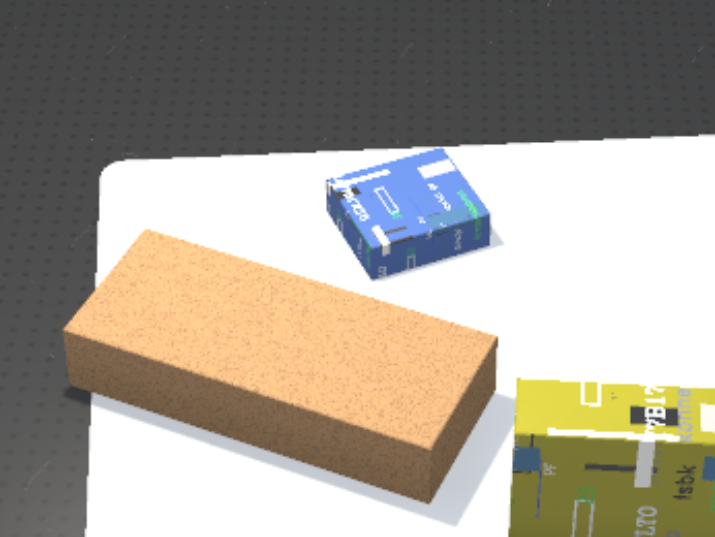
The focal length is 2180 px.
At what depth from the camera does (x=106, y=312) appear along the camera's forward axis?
1.252 m

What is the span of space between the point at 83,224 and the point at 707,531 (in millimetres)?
457

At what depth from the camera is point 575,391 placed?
3.721 ft

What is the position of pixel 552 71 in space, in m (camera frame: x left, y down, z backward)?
(-0.134, -0.135, -1.495)

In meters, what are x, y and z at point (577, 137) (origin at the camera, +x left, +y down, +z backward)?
(-0.146, -0.087, -1.441)

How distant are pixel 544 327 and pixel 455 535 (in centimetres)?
17.4

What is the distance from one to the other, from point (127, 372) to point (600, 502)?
284 millimetres

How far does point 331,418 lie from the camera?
1.191 m

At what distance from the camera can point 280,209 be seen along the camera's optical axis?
138.9cm

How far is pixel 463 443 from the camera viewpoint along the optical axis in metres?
1.233

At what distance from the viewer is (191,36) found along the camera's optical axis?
1.527m

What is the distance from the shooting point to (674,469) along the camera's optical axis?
112.1 cm

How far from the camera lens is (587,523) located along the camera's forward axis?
115.4 centimetres

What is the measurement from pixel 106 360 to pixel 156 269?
67 millimetres
